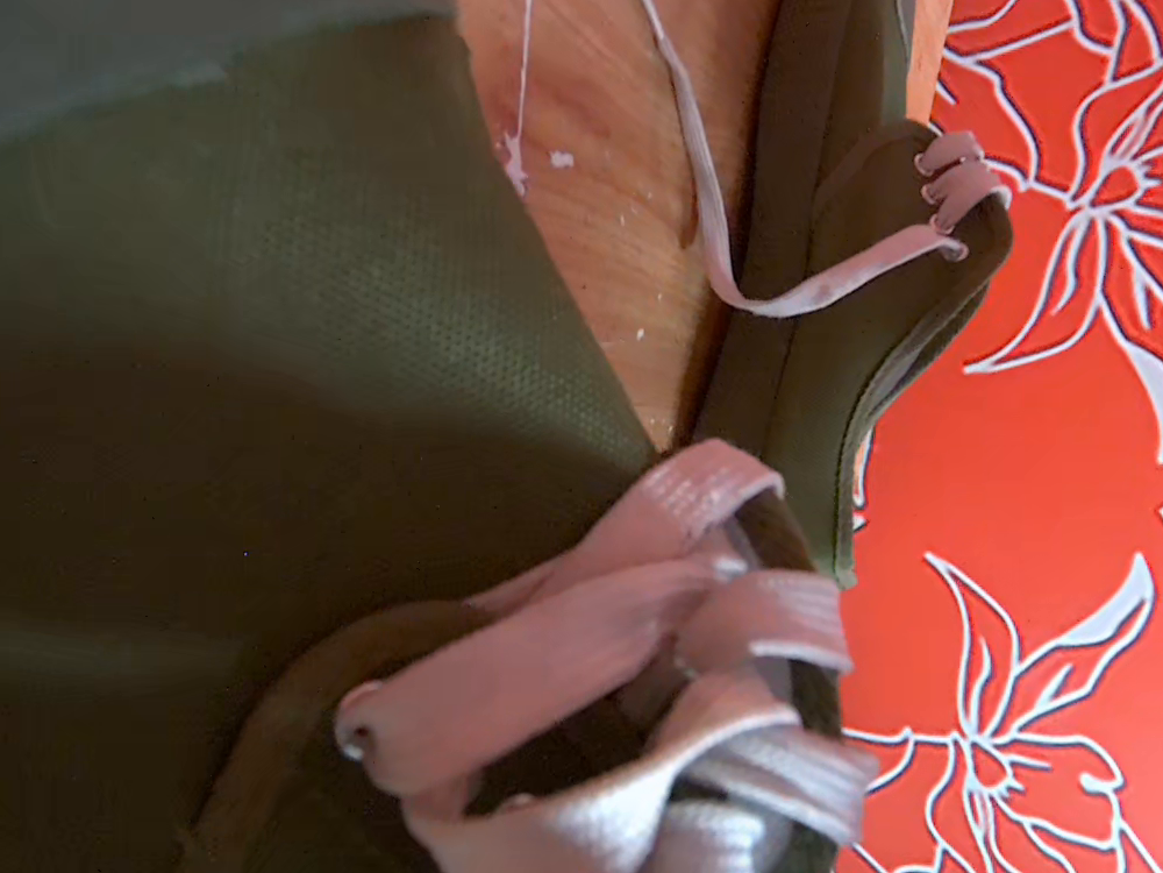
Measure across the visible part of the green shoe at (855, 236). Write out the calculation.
Physical span: about 8.6 cm
Opposite edges: (752, 213), (996, 269)
Span in pixels = sqrt((996 - 752)^2 + (269 - 213)^2) = 250 px
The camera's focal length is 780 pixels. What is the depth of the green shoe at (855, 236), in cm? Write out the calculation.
Distance = focal length * physical span / span in pixels = 780 * 8.6 / 250 = 26.8 cm
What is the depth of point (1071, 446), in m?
0.677
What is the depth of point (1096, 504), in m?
0.668
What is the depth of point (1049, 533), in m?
0.683
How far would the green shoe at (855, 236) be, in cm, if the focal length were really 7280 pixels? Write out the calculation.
Distance = focal length * physical span / span in pixels = 7280 * 8.6 / 250 = 250.4 cm
